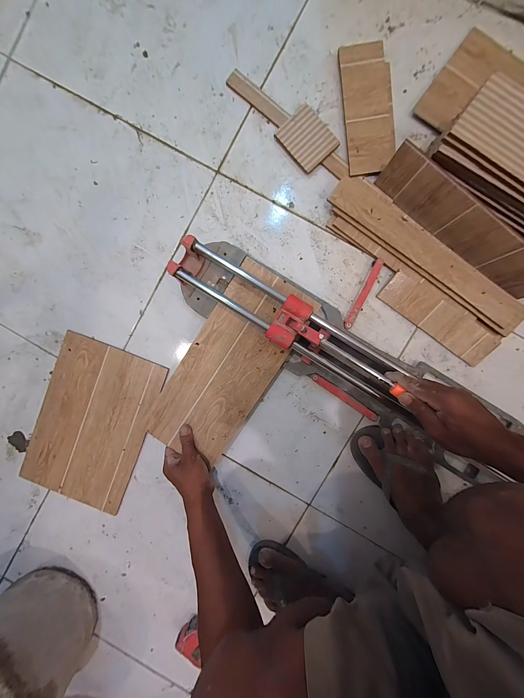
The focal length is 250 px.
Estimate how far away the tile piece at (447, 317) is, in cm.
47.3
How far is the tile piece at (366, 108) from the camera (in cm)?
46.3
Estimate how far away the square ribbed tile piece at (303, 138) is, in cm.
47.2
